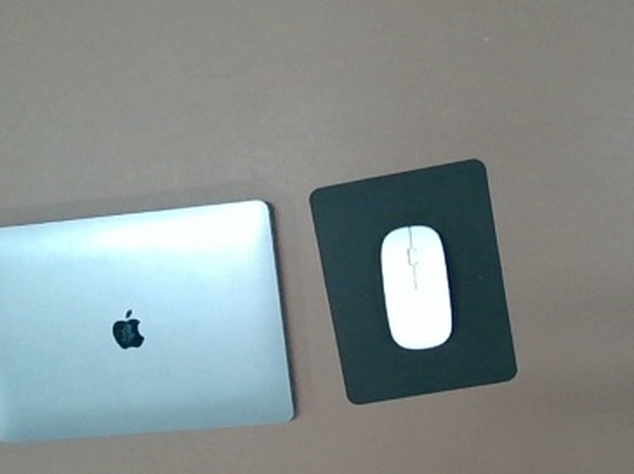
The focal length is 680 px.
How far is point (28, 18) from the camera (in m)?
0.615
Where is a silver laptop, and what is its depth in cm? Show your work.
Position in the image: (124, 323)
Opposite edges: (115, 215), (138, 431)
Apparent size = sqrt((138 - 115)^2 + (431 - 215)^2) = 217 px
Real size ≈ 21.0 cm
Distance from the camera = focal length * real size / apparent size = 680 * 21.0 / 217 = 65.8 cm
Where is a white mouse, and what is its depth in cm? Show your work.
Position in the image: (412, 256)
Opposite edges: (408, 226), (423, 348)
Apparent size = sqrt((423 - 408)^2 + (348 - 226)^2) = 123 px
Real size ≈ 11.3 cm
Distance from the camera = focal length * real size / apparent size = 680 * 11.3 / 123 = 62.5 cm
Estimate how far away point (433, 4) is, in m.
0.595
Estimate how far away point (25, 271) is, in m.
0.644
